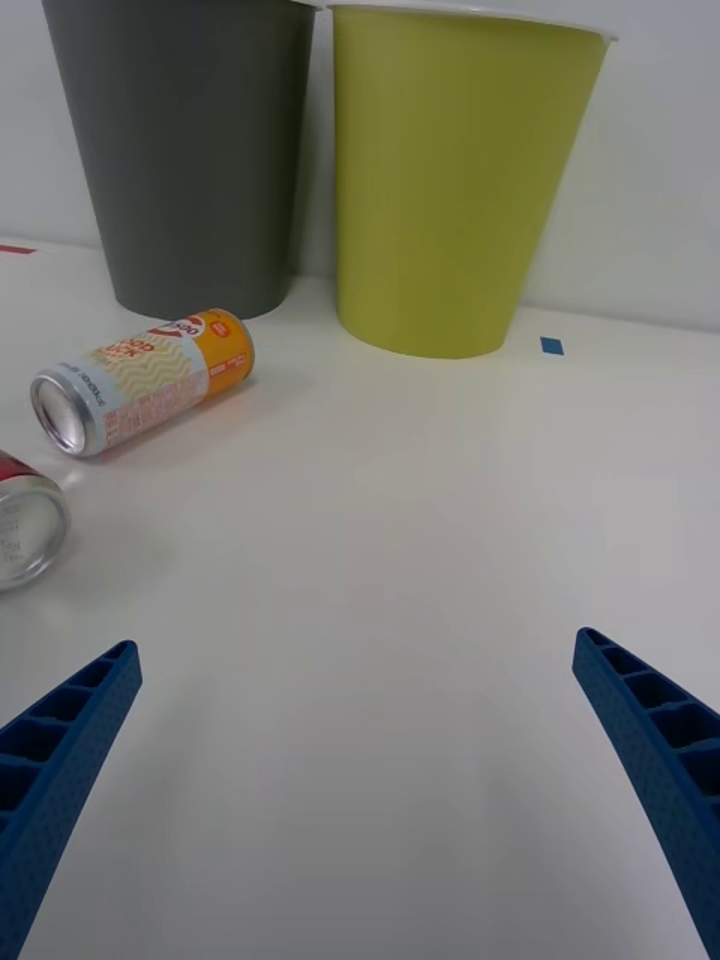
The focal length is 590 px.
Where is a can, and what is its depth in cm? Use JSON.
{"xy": [104, 398], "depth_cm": 31.2}
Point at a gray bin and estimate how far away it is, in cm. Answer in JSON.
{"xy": [188, 144], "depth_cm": 42.2}
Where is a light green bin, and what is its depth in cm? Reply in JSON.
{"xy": [450, 158], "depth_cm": 39.8}
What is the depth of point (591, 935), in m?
0.171
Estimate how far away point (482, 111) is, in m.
0.378
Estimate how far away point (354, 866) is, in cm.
18.0
